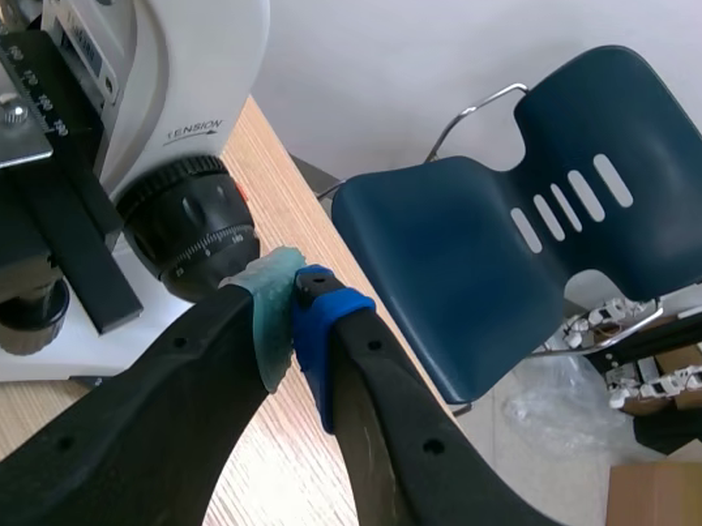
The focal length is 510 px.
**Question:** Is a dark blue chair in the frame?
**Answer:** yes

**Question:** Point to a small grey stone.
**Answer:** This photo doesn't show any small grey stone.

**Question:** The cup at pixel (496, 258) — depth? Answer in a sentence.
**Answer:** I can't see the cup here.

